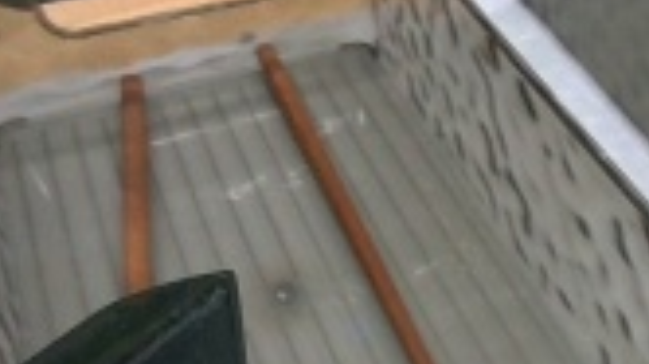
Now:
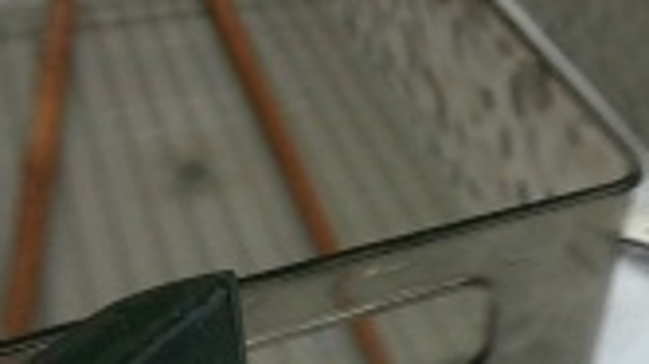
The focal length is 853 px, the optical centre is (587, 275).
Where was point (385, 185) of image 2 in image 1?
[472, 293]
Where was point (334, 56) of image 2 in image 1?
[404, 142]
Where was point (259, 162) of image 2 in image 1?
[347, 274]
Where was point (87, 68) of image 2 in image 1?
[166, 175]
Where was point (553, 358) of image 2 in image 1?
out of view
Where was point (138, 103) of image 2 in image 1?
[221, 213]
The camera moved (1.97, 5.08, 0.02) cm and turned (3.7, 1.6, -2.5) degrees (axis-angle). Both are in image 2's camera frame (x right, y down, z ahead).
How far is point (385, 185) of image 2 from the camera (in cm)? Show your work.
Same point in image 1: (472, 293)
Lens distortion: small
Corrected for the turn = (472, 293) rotated by (-3.7, -1.6, 2.5) degrees = (445, 343)
Parallax in y = 343 − 185 = 158 px
Pixels from centre = 343 − 275 = 68 px
Depth = (focal length × move down − pixels from centre × move ahead) ÷ parallax = (853 × 5.08 − 68 × 0.02) ÷ 158 = (4333.24 − 1.36) ÷ 158 = 4331.88 ÷ 158 = 27.4 cm
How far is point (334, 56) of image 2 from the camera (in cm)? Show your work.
Same point in image 1: (404, 142)
Lens distortion: small
Corrected for the turn = (404, 142) rotated by (-3.7, -1.6, 2.5) degrees = (385, 189)
Parallax in y = 189 − 56 = 133 px
Pixels from centre = 189 − 275 = -86 px
Depth = (focal length × move down − pixels from centre × move ahead) ÷ parallax = (853 × 5.08 − (-86) × 0.02) ÷ 133 = (4333.24 − (-1.72)) ÷ 133 = 4334.96 ÷ 133 = 32.6 cm
